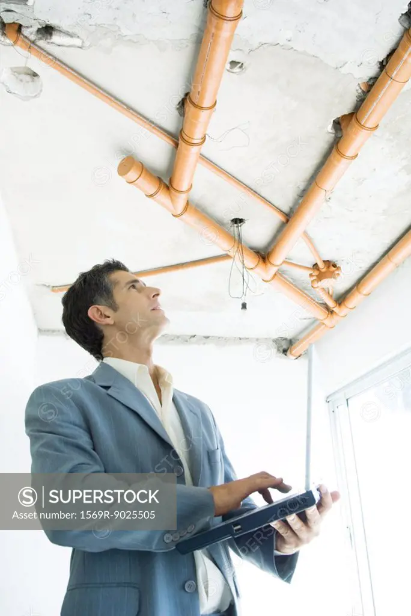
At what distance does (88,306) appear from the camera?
46.1 inches

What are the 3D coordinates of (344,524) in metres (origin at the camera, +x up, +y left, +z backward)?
(-1.47, -0.94, -3.37)

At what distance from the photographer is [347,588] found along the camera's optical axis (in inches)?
128

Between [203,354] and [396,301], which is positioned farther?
[203,354]

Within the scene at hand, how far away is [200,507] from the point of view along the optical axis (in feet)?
2.49

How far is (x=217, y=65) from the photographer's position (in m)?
1.50

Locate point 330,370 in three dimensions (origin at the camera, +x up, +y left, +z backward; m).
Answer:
(-0.45, -0.89, -3.54)

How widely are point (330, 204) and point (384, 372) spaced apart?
1.23m

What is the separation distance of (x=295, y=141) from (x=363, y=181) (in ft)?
1.41

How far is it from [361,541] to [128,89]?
303 cm

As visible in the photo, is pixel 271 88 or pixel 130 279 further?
pixel 271 88

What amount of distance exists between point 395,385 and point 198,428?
2324mm

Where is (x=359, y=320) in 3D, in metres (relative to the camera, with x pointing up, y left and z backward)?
(-0.08, -0.99, -3.20)

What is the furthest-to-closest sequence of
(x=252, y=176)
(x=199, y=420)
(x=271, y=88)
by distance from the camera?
(x=252, y=176) > (x=271, y=88) > (x=199, y=420)

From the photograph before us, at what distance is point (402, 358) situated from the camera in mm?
2912

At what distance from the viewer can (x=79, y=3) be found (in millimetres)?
1511

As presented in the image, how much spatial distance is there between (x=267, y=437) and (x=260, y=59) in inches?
102

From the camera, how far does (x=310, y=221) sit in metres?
2.37

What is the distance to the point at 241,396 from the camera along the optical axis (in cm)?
366

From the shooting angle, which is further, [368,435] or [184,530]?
[368,435]

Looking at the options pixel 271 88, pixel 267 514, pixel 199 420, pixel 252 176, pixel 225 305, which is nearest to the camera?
pixel 267 514

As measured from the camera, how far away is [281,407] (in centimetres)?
368

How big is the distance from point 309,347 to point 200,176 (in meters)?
1.50
